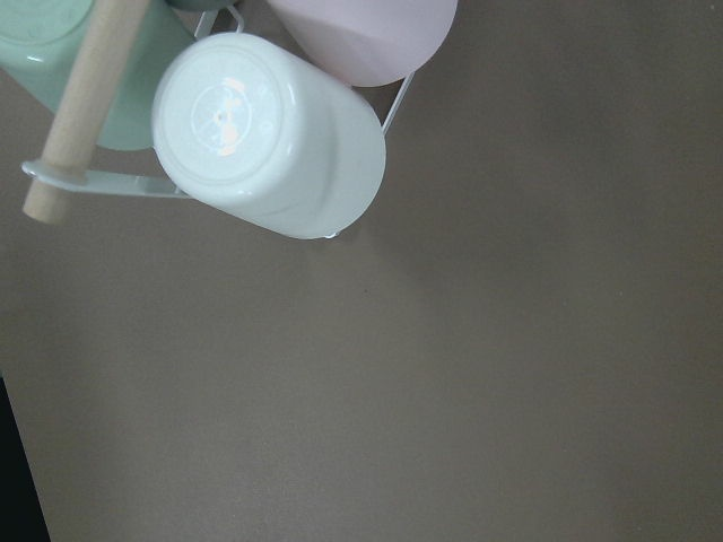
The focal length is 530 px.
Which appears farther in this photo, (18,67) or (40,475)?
(40,475)

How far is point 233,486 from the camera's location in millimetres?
373

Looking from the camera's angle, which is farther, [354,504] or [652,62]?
[354,504]

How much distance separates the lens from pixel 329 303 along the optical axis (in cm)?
34.4

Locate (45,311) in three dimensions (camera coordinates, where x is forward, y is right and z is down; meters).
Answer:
(0.377, -0.227, 0.027)

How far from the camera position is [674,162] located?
0.986ft

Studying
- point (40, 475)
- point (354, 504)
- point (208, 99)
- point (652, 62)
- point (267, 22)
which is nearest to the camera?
point (208, 99)

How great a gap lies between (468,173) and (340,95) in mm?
137

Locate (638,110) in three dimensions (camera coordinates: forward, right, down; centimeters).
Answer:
(30.0, 15.8, -9.4)

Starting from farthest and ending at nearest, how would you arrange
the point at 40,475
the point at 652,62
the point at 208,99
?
the point at 40,475, the point at 652,62, the point at 208,99

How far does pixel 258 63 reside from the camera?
0.167m

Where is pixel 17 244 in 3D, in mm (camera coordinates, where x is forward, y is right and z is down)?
(373, -246, -21)

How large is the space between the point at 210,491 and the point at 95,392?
110 millimetres

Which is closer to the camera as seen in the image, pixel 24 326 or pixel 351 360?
pixel 351 360

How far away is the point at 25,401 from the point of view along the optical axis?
15.35 inches

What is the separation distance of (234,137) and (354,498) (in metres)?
0.277

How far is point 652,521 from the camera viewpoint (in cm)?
33.0

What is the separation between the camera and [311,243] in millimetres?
341

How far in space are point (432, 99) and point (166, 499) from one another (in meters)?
0.334

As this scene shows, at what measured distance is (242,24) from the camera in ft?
1.063

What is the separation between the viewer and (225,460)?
1.217 feet

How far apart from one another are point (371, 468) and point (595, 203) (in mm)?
222

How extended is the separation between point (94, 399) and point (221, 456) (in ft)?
0.338
